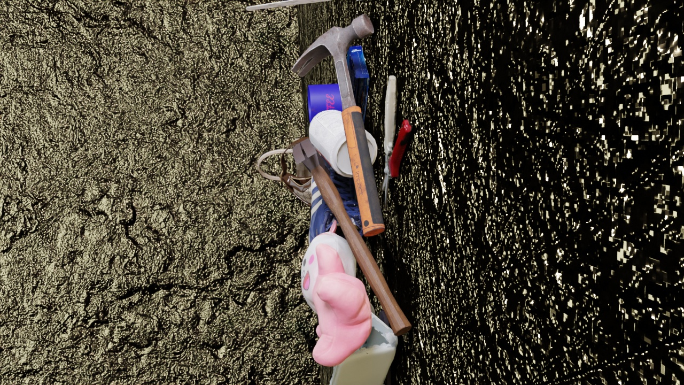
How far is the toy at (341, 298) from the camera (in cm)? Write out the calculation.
Edges: (324, 231), (346, 358)
Actual span: about 18.2 cm
Span in pixels = sqrt((346 - 324)^2 + (358 - 231)^2) = 129 px
Focal length: about 490 px
Depth = focal length * actual span / span in pixels = 490 * 18.2 / 129 = 69.1 cm
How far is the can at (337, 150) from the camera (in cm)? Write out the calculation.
Edges: (327, 110), (372, 164)
Actual span: about 11.4 cm
Span in pixels = sqrt((372 - 327)^2 + (164 - 110)^2) = 70 px
Depth = focal length * actual span / span in pixels = 490 * 11.4 / 70 = 79.8 cm
